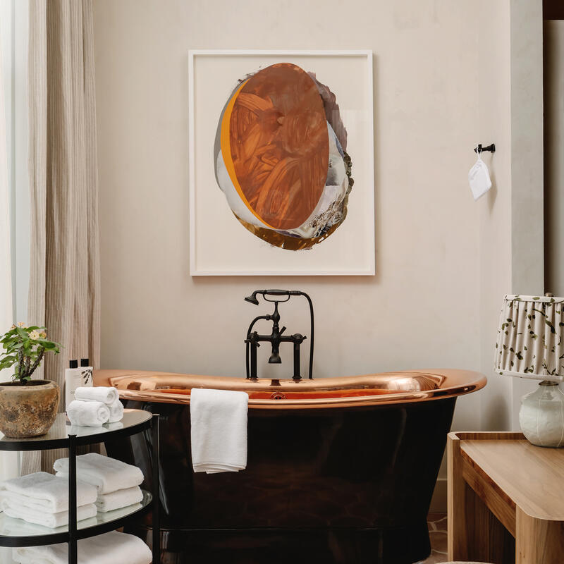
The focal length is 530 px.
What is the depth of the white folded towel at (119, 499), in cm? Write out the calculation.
Edges: (96, 505), (142, 494)
Actual size ≈ 13.9 cm
Size in pixels = sqrt((142 - 96)^2 + (505 - 494)^2) = 47 px
Distance = focal length * actual size / size in pixels = 530 * 13.9 / 47 = 156.7 cm
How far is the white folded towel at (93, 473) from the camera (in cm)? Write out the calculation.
Edges: (57, 460), (136, 486)
Actual size ≈ 24.8 cm
Size in pixels = sqrt((136 - 57)^2 + (486 - 460)^2) = 83 px
Distance = focal length * actual size / size in pixels = 530 * 24.8 / 83 = 158.4 cm
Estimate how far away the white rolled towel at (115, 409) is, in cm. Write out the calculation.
Edges: (115, 400), (115, 422)
Actual size ≈ 6.5 cm
Size in pixels = 422 - 400 = 22 px
Distance = focal length * actual size / size in pixels = 530 * 6.5 / 22 = 156.6 cm
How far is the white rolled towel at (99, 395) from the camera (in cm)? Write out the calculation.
Edges: (74, 394), (119, 396)
Actual size ≈ 13.2 cm
Size in pixels = sqrt((119 - 74)^2 + (396 - 394)^2) = 45 px
Distance = focal length * actual size / size in pixels = 530 * 13.2 / 45 = 155.5 cm
